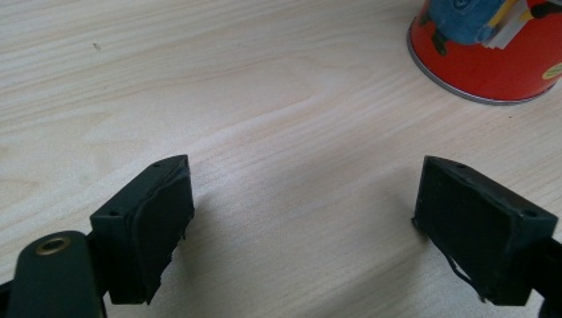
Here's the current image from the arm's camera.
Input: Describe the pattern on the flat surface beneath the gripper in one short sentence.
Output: It has a pale wood grain with fine streaks.
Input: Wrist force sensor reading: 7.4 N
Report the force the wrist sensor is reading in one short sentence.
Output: The wrist force sensor reads 7.4 N.
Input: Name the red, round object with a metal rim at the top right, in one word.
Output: Can
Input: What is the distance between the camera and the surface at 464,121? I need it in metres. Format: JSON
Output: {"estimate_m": 0.123}
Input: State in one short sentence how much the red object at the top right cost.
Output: I can't tell its price from the photo.
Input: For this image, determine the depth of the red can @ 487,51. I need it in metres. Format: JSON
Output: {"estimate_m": 0.109}
